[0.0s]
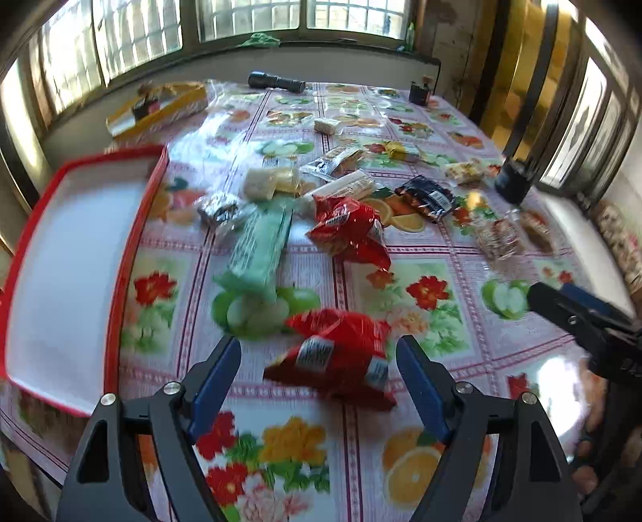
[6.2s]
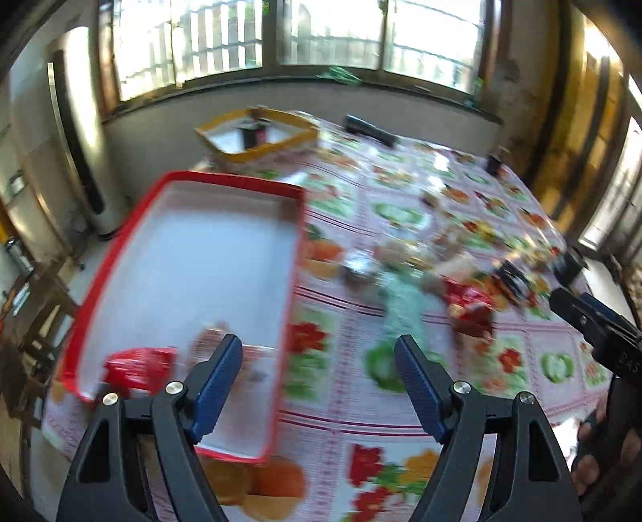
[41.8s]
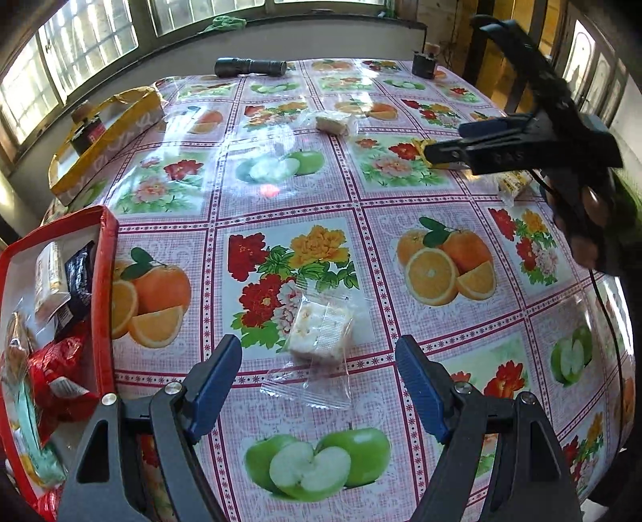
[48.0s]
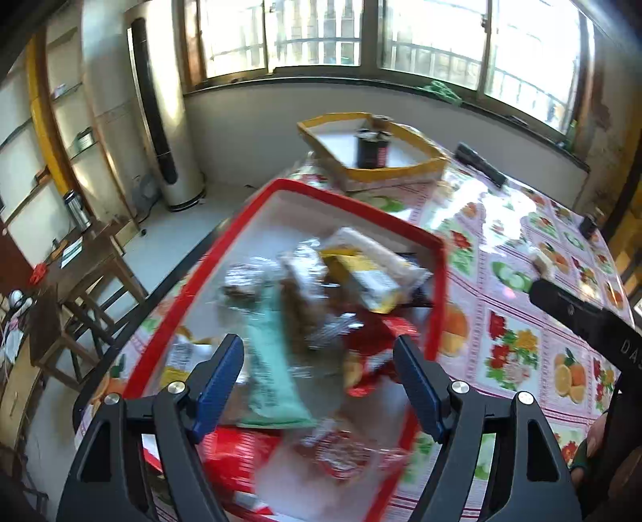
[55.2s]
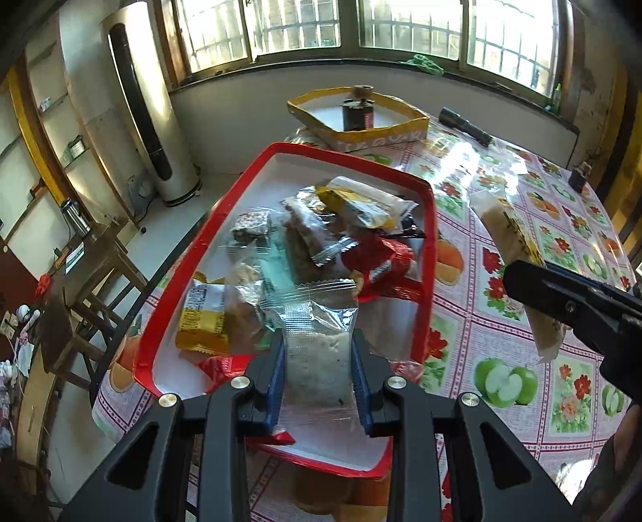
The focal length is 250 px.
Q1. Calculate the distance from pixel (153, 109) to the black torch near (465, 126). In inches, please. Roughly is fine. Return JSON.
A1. {"result_in": 69}

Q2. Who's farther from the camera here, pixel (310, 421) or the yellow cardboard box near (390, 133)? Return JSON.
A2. {"result": "yellow cardboard box near (390, 133)"}

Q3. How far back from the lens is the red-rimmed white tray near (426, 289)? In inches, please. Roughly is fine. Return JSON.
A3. {"result_in": 8}

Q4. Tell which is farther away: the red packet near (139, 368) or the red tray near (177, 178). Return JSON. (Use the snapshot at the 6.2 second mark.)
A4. {"result": "red tray"}

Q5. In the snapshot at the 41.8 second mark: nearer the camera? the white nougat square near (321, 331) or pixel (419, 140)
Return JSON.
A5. {"result": "white nougat square near (321, 331)"}

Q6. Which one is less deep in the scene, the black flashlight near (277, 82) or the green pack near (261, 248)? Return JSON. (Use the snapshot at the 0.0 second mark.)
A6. {"result": "green pack"}

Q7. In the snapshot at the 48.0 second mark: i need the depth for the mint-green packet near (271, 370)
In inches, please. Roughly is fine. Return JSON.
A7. {"result_in": 6}

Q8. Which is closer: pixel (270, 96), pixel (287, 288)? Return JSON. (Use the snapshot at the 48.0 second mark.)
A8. {"result": "pixel (287, 288)"}

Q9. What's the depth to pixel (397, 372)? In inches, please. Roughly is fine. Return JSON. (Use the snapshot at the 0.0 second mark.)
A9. {"result_in": 6}

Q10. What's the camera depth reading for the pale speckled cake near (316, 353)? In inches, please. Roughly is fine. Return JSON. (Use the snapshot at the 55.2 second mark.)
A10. {"result_in": 4}

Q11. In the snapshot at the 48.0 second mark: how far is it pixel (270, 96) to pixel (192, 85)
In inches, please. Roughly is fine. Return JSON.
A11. {"result_in": 28}

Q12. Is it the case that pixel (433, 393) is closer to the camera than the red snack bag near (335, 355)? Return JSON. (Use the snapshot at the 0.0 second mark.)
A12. {"result": true}

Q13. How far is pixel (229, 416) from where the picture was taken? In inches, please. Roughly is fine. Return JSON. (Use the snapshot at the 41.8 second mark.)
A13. {"result_in": 5}

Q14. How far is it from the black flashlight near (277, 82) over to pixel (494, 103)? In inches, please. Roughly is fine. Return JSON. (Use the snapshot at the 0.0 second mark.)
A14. {"result_in": 47}

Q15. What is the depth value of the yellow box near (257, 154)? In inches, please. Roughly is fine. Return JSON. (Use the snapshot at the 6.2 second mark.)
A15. {"result_in": 14}

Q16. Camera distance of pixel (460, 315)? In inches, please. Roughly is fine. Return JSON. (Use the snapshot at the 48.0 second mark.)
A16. {"result_in": 9}

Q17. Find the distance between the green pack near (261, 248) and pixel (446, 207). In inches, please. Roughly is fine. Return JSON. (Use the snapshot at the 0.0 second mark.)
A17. {"result_in": 8}

